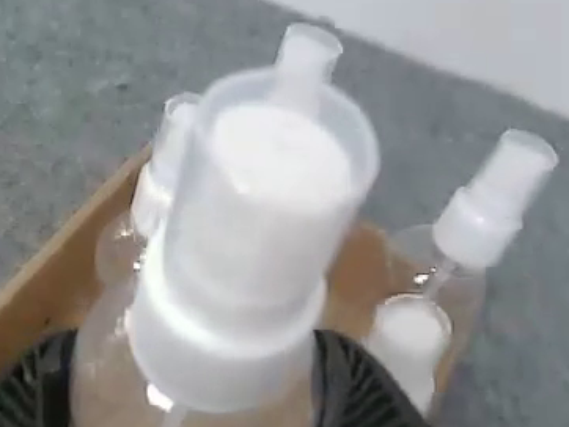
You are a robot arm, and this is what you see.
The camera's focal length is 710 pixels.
Along the camera's optical axis, how much farther is point (455, 127) than point (74, 87)?
about 8.3 cm
how far away is point (175, 60) from the camera in this shot
about 44.4 cm
From the camera, how far is point (387, 35)?
about 53.0 cm
How far off is point (93, 66) from point (13, 261)?
about 14.2 cm
Now find how far point (184, 41) is from point (455, 127).
about 18.9 cm
What is the distance between the camera and point (93, 66)?
about 42.0 cm
Please tell me the depth of point (184, 41) as seen from the camera.
about 45.6 cm
